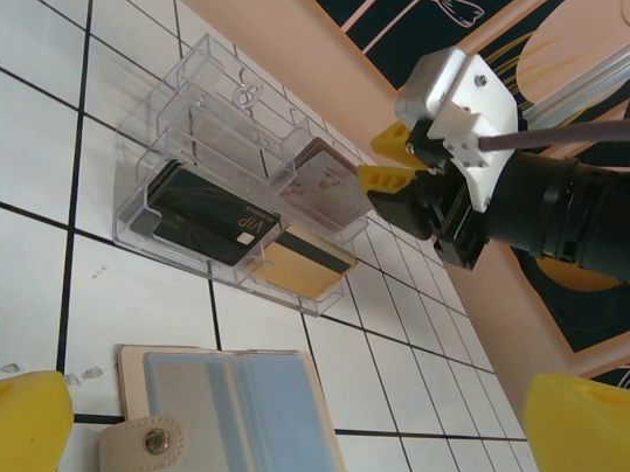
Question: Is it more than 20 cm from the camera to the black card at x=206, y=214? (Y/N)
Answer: Y.

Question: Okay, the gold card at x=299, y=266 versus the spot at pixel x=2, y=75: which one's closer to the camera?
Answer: spot at pixel x=2, y=75

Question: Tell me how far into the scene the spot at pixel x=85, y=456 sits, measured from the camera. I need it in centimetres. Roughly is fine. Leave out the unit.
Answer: 19

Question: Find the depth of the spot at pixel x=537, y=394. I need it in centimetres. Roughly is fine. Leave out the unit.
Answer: 9

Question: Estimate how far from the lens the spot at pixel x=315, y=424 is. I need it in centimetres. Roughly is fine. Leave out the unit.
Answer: 31

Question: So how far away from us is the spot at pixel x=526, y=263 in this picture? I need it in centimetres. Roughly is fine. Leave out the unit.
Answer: 84

